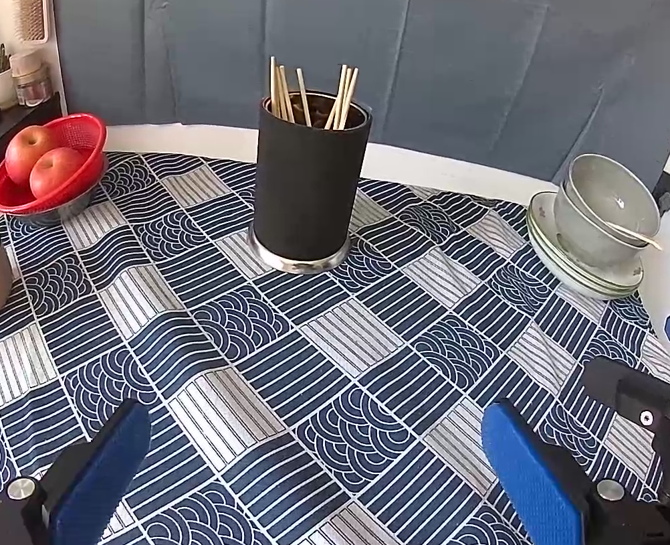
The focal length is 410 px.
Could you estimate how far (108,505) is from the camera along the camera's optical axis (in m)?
0.076

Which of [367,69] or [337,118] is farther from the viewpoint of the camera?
[367,69]

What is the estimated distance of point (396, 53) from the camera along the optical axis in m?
0.560

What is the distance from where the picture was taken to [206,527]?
24.4 centimetres

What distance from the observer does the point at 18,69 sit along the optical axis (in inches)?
19.26

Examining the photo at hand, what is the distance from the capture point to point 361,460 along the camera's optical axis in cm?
30.4

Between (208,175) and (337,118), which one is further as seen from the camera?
(208,175)

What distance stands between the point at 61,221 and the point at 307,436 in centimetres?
39.6

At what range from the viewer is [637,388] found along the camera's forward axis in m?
0.119

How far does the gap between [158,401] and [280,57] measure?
51.5 centimetres

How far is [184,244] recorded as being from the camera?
0.447 m

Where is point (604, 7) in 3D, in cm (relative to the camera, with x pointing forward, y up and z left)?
(45.4, 42.8, -44.1)

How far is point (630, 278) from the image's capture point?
463 millimetres

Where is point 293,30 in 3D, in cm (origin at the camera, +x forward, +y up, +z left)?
(53.9, 36.1, 5.7)

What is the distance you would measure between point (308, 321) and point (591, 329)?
1.170ft

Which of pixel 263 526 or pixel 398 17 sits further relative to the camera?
pixel 398 17

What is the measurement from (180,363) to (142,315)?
70 millimetres

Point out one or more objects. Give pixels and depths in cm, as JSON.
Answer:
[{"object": "spoon", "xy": [630, 233], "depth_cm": 42.5}, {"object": "black cylindrical holder", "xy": [309, 186], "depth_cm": 37.7}, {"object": "patterned tablecloth", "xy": [249, 360], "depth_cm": 35.5}]
